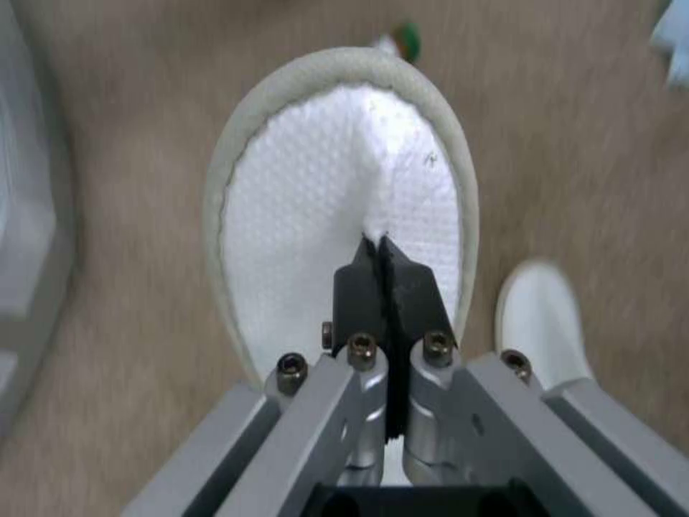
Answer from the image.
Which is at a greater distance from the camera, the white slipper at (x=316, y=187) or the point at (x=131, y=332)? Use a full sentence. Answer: Of the white slipper at (x=316, y=187) and the point at (x=131, y=332), the more remote from the camera is the point at (x=131, y=332).
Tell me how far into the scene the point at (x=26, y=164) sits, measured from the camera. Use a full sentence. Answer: The photo places the point at (x=26, y=164) at a depth of 35.9 cm.
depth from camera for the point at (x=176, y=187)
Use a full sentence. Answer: The point at (x=176, y=187) appears at a camera distance of 44.8 cm.
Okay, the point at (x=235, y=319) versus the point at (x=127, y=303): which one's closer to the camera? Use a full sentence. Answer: Between the point at (x=235, y=319) and the point at (x=127, y=303), the one closer to the camera is the point at (x=235, y=319).
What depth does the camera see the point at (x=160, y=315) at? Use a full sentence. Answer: The camera sees the point at (x=160, y=315) at a depth of 42.9 cm.
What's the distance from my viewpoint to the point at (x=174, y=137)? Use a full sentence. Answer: The point at (x=174, y=137) lies at roughly 45.5 cm from the camera.
